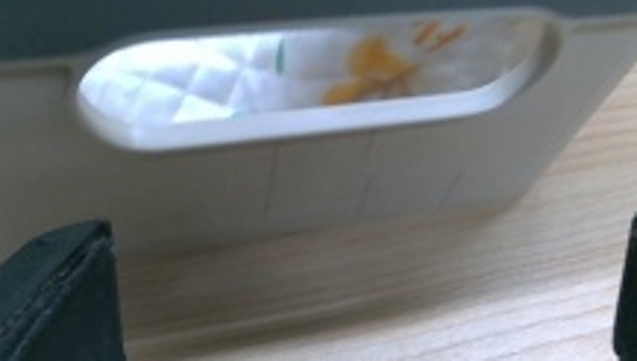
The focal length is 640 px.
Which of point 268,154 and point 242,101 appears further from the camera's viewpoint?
point 242,101

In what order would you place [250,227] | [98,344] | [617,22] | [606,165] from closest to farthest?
[98,344] < [617,22] < [250,227] < [606,165]

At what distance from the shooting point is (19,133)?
10.7cm

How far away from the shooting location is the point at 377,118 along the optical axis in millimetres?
127

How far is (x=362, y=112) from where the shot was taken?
0.415ft

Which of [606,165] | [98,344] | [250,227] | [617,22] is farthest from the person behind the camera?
[606,165]

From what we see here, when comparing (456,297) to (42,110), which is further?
(456,297)

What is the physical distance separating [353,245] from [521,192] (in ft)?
0.17

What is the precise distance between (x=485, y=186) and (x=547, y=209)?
0.097 ft

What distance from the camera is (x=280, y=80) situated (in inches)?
6.01

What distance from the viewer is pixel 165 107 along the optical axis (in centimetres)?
15.6

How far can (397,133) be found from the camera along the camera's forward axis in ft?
0.43

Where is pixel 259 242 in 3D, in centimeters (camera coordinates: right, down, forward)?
(-1.5, 1.6, 16.6)

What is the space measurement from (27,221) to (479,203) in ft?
0.38

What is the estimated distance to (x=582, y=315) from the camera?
0.548ft

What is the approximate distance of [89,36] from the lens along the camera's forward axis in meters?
0.09

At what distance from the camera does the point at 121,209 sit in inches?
5.33

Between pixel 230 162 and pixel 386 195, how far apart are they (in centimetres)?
4.7

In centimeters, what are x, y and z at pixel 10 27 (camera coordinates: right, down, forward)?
(-4.2, -2.1, 8.6)

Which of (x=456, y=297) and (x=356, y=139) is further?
(x=456, y=297)

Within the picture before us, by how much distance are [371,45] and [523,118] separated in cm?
3.7

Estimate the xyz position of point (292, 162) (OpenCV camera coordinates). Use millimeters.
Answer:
(-6, -3, 133)

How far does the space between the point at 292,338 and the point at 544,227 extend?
81 mm
